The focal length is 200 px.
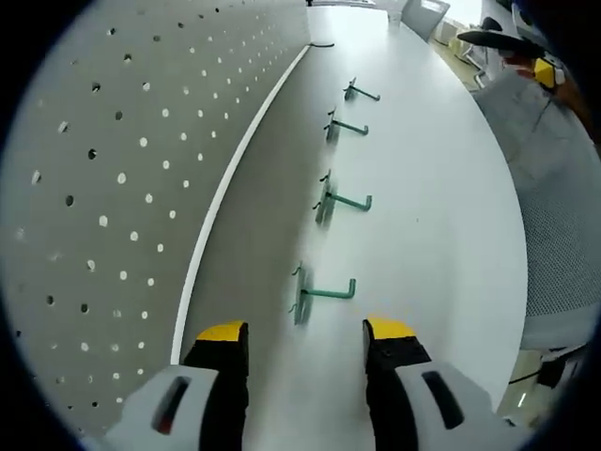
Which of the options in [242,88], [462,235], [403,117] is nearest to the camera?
[462,235]

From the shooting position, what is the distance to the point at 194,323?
0.463 ft

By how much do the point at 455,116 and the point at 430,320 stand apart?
276 millimetres

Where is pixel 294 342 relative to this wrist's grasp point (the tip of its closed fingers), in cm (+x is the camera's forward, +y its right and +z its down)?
(0.6, -0.4, 3.3)

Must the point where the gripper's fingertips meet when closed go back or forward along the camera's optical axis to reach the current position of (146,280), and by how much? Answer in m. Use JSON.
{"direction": "back", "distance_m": 0.024}

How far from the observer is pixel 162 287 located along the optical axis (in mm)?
118

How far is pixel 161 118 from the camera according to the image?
0.287 feet

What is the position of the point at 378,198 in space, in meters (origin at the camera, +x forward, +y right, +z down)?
(0.160, 0.065, -0.027)

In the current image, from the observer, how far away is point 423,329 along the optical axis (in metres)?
0.12

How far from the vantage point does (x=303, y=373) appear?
0.12 m

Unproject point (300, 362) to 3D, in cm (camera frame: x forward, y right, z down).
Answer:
(12.4, -0.3, 9.8)

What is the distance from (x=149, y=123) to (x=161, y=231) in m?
0.07

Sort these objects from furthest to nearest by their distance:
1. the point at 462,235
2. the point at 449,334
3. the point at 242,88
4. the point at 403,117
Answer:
the point at 403,117 → the point at 242,88 → the point at 462,235 → the point at 449,334

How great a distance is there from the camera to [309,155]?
18.5cm

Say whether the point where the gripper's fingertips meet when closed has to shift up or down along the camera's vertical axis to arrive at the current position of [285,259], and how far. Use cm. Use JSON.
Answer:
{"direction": "up", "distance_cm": 2.7}

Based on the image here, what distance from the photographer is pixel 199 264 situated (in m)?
0.16

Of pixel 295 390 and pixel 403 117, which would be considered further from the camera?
pixel 403 117

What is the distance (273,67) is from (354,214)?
23.4cm

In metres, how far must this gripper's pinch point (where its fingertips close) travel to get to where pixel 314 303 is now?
0.02

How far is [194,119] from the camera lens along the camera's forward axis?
118 mm

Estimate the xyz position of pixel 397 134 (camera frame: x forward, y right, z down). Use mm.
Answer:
(184, 104, -105)

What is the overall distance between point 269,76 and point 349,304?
0.922 ft

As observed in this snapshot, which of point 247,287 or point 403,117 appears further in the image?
point 403,117

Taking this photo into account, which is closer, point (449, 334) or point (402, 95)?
point (449, 334)

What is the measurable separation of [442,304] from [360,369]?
8.3 centimetres

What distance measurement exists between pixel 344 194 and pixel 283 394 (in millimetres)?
174

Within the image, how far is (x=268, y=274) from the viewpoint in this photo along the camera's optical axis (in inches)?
5.90
